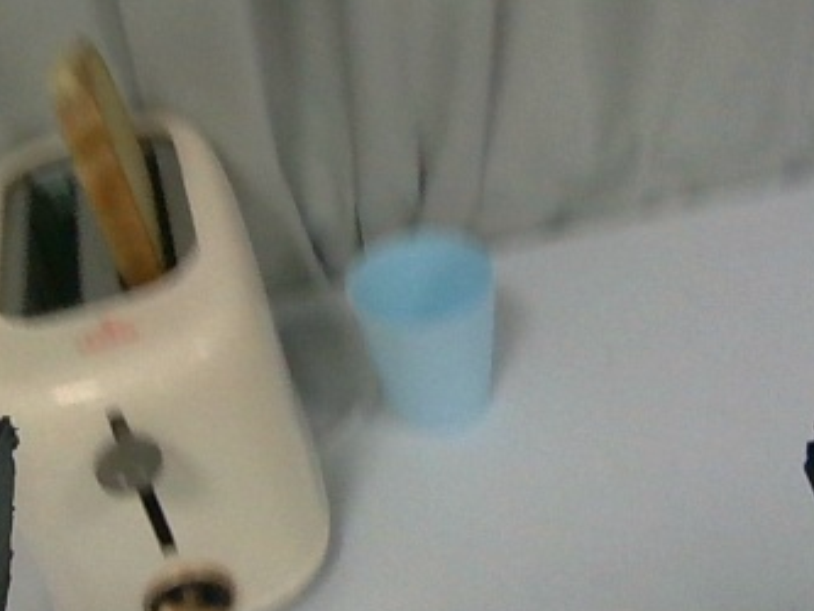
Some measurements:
Seen from the wrist camera, if the arm fetches the cream toaster at column 169, row 485 and brings it back to the gripper's starting point, is the trip back a move to the left?
=> no
Which way would a fan aimed from the light blue cup at column 419, row 289 at the cream toaster at column 169, row 485 push the air, right or left as seen by the camera?
=> left
